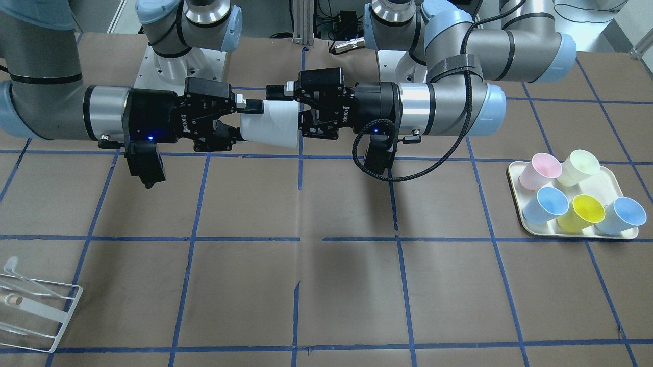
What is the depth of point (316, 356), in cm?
72.8
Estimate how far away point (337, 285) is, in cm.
80.0
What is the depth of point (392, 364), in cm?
72.6
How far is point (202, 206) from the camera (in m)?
0.888
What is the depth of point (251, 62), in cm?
114.7
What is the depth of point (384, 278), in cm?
81.4
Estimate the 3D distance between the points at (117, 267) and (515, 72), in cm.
87.5
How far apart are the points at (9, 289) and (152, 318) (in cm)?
31.2
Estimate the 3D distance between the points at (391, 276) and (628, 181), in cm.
73.9
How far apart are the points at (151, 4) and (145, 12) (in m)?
0.027
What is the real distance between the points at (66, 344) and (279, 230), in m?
0.485
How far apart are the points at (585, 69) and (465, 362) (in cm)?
107.2
